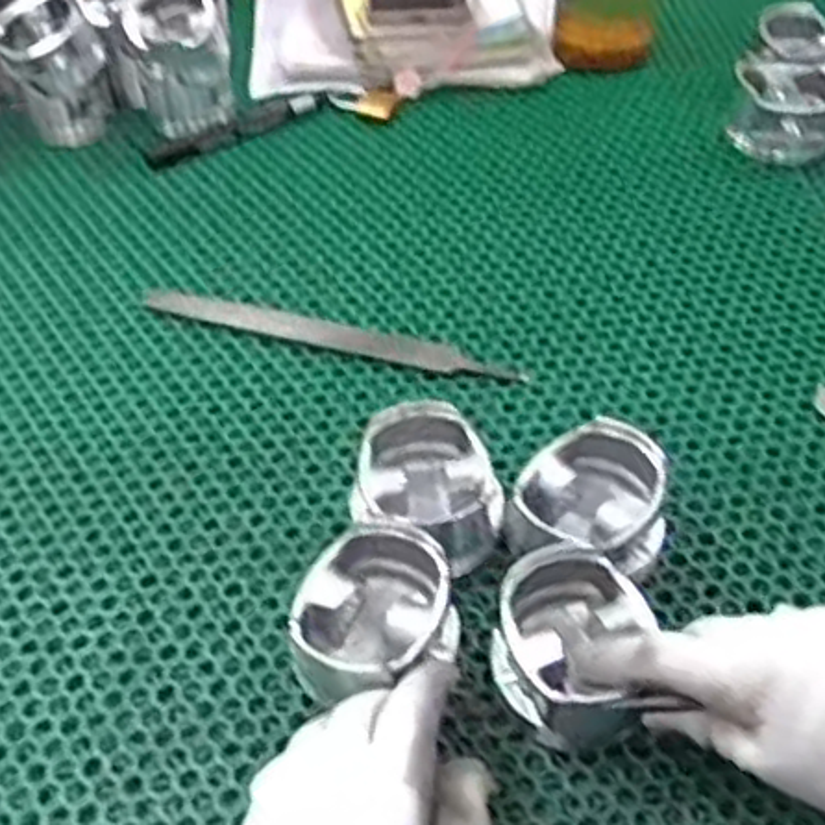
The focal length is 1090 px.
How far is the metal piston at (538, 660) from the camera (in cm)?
46.9
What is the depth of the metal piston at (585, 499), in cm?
52.8
